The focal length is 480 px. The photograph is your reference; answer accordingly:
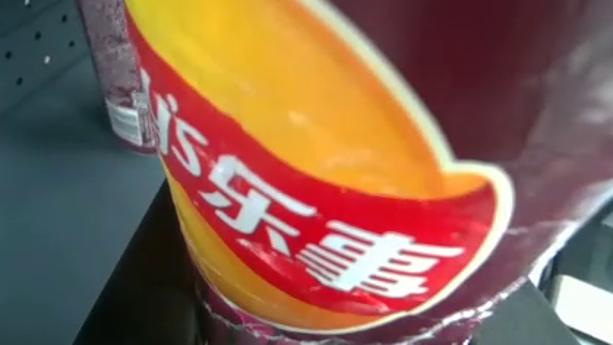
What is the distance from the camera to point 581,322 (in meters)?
0.435

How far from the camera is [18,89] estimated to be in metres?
0.317

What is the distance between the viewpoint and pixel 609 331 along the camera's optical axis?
1.418 ft

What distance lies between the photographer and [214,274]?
6.5 cm

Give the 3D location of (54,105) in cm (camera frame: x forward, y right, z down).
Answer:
(33.5, -18.4, -4.9)

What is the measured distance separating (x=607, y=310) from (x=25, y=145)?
1.624 feet

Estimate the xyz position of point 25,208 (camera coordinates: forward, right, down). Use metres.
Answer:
(0.299, -0.184, 0.023)

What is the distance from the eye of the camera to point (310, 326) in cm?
6.4

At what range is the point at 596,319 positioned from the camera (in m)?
0.438

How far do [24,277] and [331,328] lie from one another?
0.906 ft

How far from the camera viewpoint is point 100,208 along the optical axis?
0.307 meters

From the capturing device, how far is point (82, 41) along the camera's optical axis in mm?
351

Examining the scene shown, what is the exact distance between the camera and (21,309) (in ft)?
0.855

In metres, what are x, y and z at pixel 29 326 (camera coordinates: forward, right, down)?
(0.253, -0.153, 0.086)
